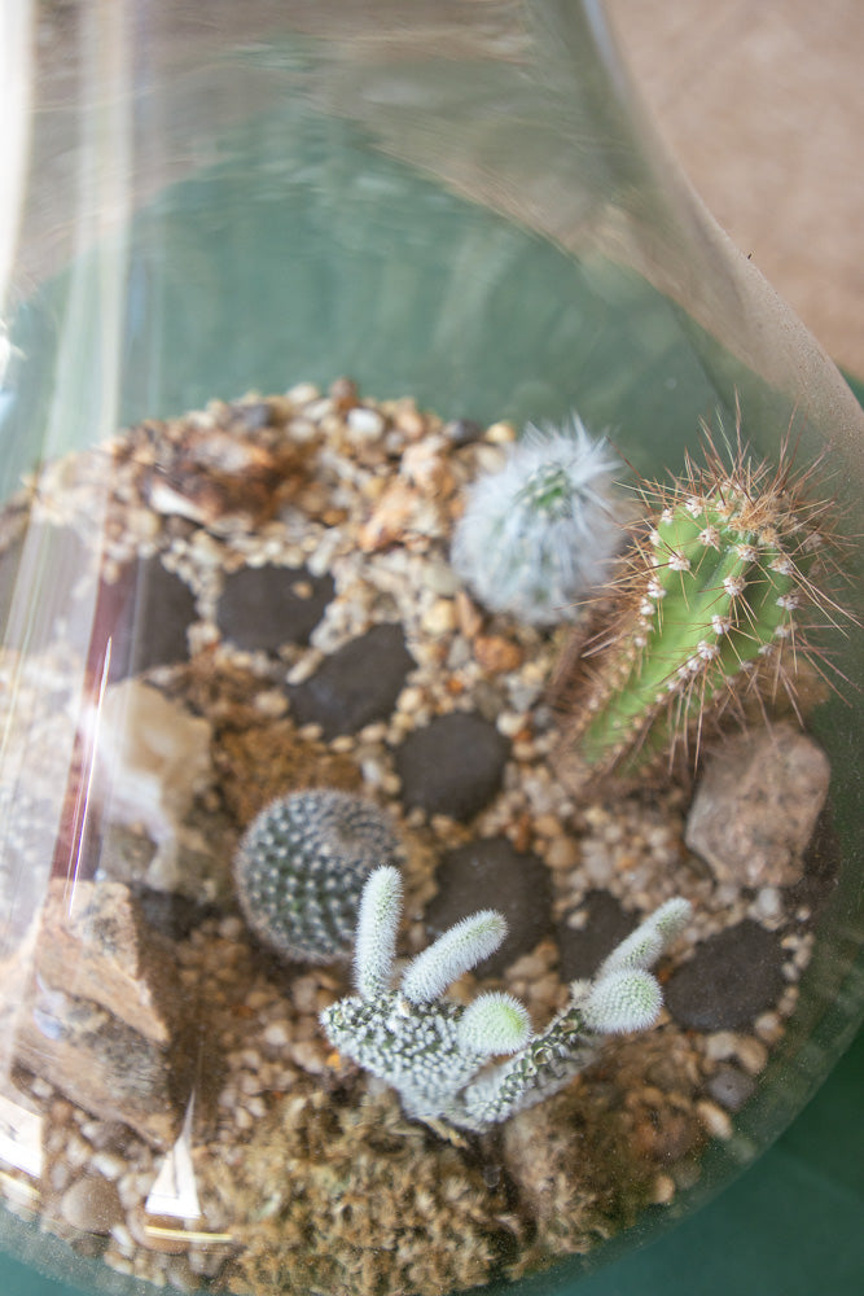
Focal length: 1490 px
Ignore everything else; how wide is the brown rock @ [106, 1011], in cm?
around 3.1 cm

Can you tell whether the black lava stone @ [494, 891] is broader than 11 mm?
yes

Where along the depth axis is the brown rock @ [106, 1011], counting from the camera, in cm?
around 27.2 cm

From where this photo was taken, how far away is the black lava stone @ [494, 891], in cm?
around 30.8 cm

